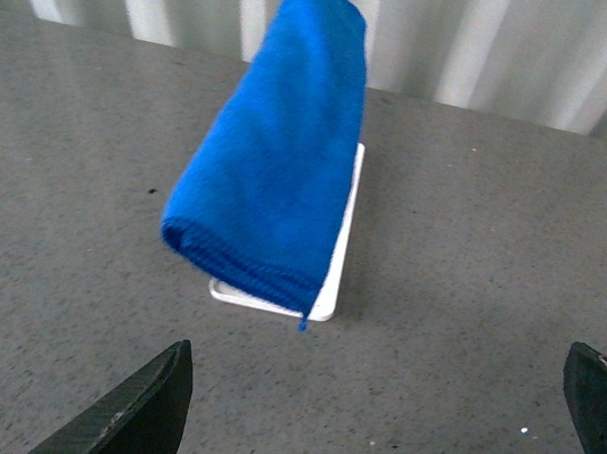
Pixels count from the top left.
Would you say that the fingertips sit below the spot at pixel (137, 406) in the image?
No.

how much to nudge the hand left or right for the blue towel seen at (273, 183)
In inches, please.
Left 1.8 inches.

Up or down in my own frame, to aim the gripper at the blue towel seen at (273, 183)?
Down.

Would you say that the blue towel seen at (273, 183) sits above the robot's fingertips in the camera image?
Yes.

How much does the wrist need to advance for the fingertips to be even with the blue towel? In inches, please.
About 7.4 inches.

